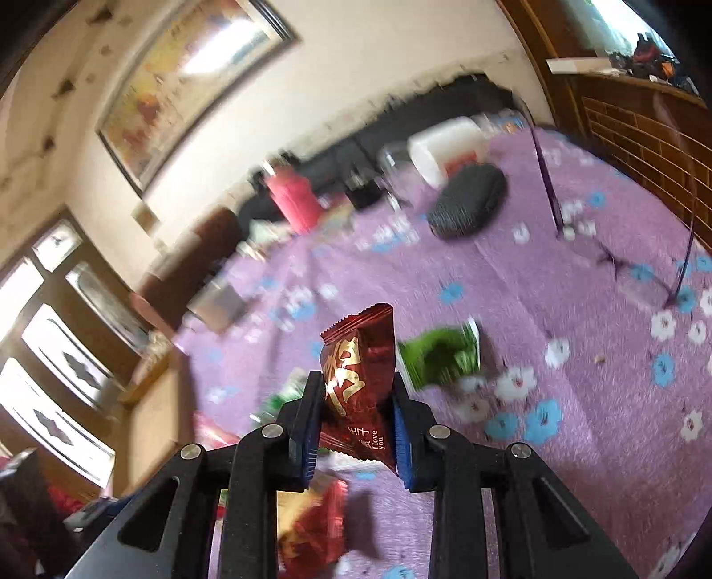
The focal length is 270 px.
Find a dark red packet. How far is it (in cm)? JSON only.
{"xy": [359, 346], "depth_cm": 10.3}
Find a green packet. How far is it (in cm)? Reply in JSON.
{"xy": [443, 354], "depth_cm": 16.3}
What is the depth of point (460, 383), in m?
0.17
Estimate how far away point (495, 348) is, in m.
0.17
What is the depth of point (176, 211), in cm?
191.0
